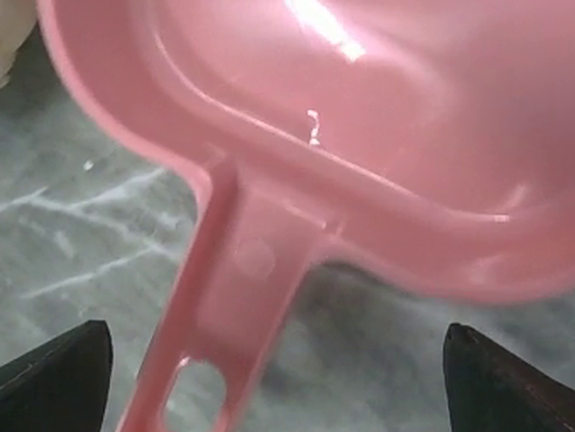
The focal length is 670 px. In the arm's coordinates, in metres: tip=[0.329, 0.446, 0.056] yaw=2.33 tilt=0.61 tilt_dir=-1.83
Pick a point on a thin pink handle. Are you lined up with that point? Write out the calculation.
Thin pink handle: at (246, 266)
Spot straight below the gripper: (275, 335)
Offset right in the picture ≈ -0.007 m
Offset up in the picture ≈ 0.015 m
Picture right, in the arm's axes = (cos(yaw), sin(yaw)) = (cos(2.33), sin(2.33)) = (-0.688, 0.725)
Picture up, in the arm's axes = (-sin(yaw), cos(yaw)) = (-0.725, -0.688)
Move = offset right * picture right + offset up * picture up = -0.007 * (-0.688, 0.725) + 0.015 * (-0.725, -0.688) = (-0.006, -0.015) m
Goal = tip + move = (0.329, 0.446) + (-0.006, -0.015) = (0.323, 0.431) m
Length of the move = sqrt((-0.006)^2 + (-0.015)^2) = 0.016 m
Lined up (within 0.02 m)? 0.016 < 0.02, so yes
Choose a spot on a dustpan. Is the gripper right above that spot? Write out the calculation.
Dustpan: at (449, 72)
Spot straight below the gripper: (275, 335)
Offset right in the picture ≈ 0.029 m
Offset up in the picture ≈ 0.055 m
Picture right, in the arm's axes = (cos(yaw), sin(yaw)) = (cos(2.33), sin(2.33)) = (-0.688, 0.725)
Picture up, in the arm's axes = (-sin(yaw), cos(yaw)) = (-0.725, -0.688)
Move = offset right * picture right + offset up * picture up = 0.029 * (-0.688, 0.725) + 0.055 * (-0.725, -0.688) = (-0.060, -0.017) m
Goal = tip + move = (0.329, 0.446) + (-0.060, -0.017) = (0.269, 0.429) m
Length of the move = sqrt((-0.060)^2 + (-0.017)^2) = 0.062 m
Lined up (within 0.02 m)? 0.062 >= 0.02, so no
